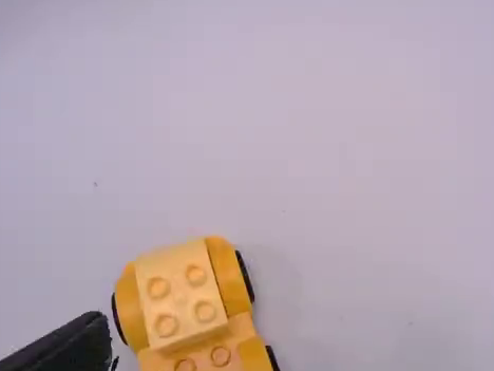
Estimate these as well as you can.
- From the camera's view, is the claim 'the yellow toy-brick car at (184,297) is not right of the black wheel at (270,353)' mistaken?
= no
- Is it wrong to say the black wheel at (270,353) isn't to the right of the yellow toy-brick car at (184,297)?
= yes
